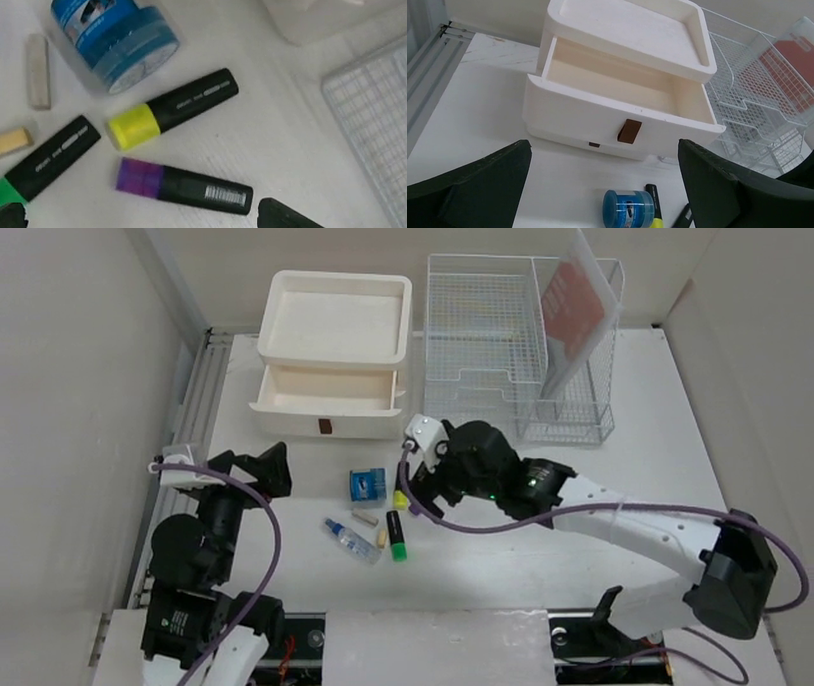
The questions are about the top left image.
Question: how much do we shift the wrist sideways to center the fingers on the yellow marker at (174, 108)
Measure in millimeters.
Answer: right by 20

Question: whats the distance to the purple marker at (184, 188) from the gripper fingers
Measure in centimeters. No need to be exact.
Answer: 15

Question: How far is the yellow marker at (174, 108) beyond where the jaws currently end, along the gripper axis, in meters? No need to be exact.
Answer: 0.14

